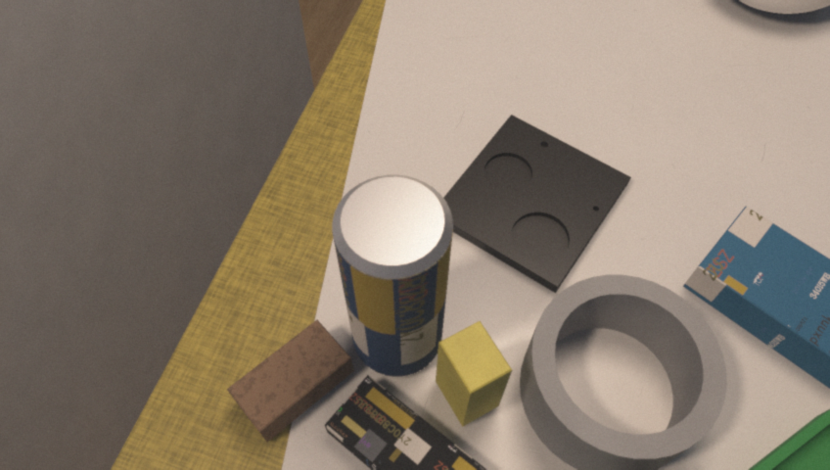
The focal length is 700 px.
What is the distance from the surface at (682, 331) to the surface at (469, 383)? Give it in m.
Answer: 0.124
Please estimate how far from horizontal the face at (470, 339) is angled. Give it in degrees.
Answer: 0
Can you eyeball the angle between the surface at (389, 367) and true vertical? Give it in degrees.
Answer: 0
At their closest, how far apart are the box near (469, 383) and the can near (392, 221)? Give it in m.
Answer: 0.009
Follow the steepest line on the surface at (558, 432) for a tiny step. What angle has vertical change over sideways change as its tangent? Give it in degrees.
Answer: 90
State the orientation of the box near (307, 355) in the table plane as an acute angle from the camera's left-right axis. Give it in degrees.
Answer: 42
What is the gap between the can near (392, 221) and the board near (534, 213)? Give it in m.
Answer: 0.053
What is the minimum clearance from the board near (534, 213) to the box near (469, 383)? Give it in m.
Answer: 0.068
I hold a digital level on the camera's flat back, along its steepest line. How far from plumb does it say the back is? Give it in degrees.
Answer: 60
